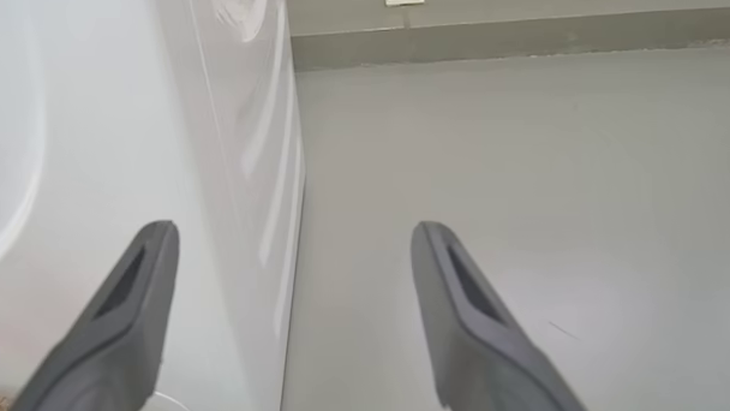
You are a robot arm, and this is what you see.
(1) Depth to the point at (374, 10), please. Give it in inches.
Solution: Approx. 44.2 inches
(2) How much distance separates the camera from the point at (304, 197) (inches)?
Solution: Approx. 32.3 inches
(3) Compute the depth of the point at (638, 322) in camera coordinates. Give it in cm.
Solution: Approx. 64.6 centimetres
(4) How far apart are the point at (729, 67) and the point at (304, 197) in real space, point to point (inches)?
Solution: Approx. 28.6 inches
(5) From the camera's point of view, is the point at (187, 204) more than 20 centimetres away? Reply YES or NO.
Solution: YES
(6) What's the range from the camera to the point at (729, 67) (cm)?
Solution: Approx. 100.7 centimetres
